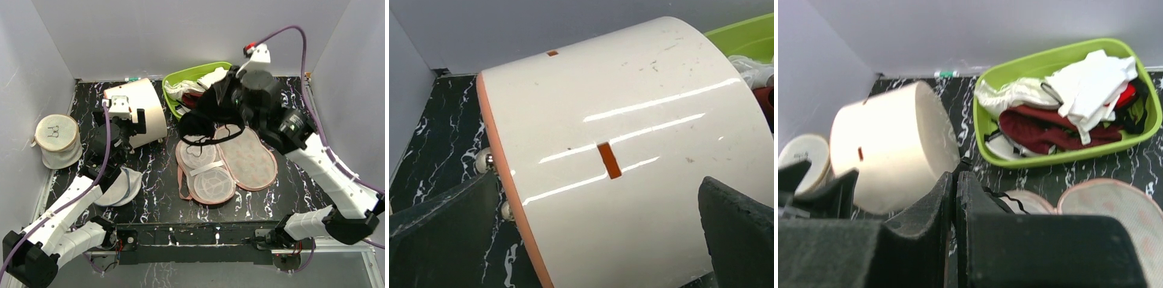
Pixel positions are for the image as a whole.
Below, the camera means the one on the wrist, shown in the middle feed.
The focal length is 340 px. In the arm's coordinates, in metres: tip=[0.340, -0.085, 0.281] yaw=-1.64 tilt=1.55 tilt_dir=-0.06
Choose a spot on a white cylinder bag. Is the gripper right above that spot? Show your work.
White cylinder bag: at (619, 147)
Spot straight below the gripper: (606, 239)
Offset right in the picture: about 0.009 m
Offset up in the picture: about 0.046 m
Picture right, in the arm's axes = (cos(yaw), sin(yaw)) = (cos(-1.64), sin(-1.64)) = (-0.069, -0.998)
Picture up, in the arm's axes = (-sin(yaw), cos(yaw)) = (0.998, -0.069)
Move = offset right * picture right + offset up * picture up = 0.009 * (-0.069, -0.998) + 0.046 * (0.998, -0.069) = (0.045, -0.012) m
New position = tip + move = (0.340, -0.085) + (0.045, -0.012) = (0.385, -0.097) m
Distance to move = sqrt(0.045^2 + (-0.012)^2) = 0.047 m
Lined up (within 0.02 m)? 0.047 >= 0.02, so no
